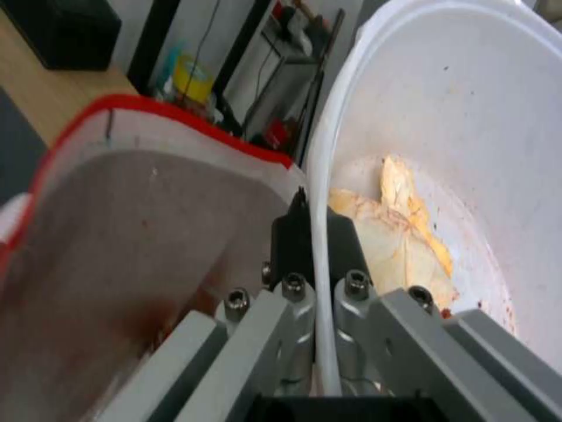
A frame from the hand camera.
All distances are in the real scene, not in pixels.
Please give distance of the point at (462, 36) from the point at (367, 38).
0.085 meters

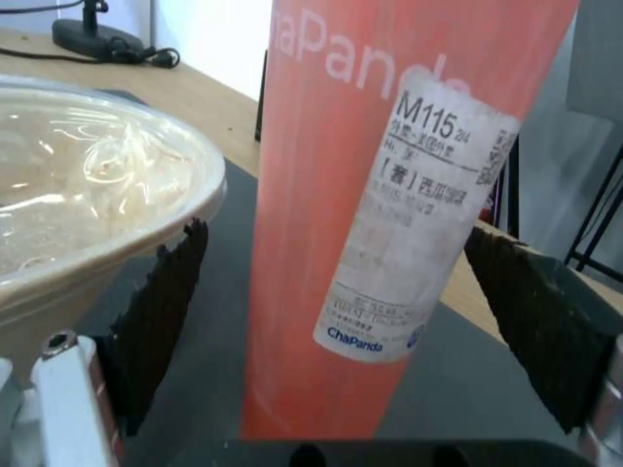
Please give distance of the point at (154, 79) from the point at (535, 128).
2.102 meters

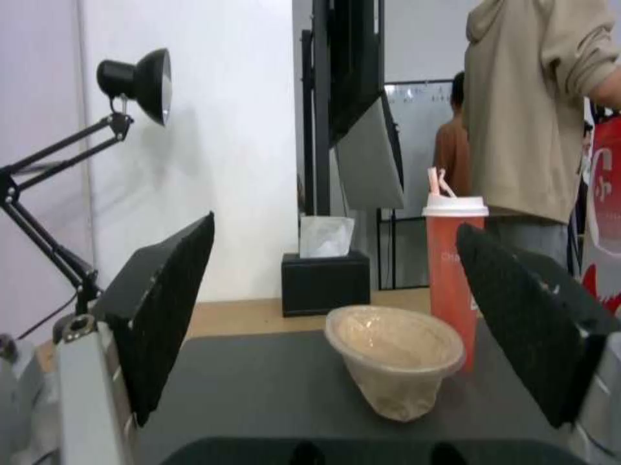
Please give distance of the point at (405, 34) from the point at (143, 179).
2.578 meters

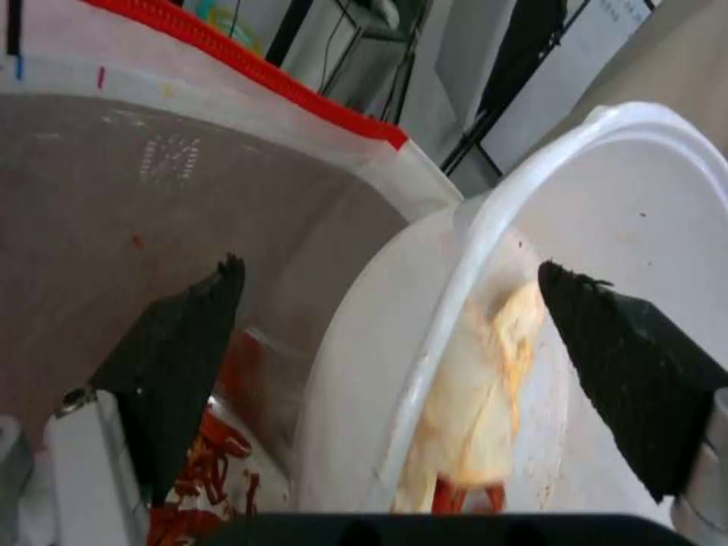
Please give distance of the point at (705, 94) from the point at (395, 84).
1.827 meters

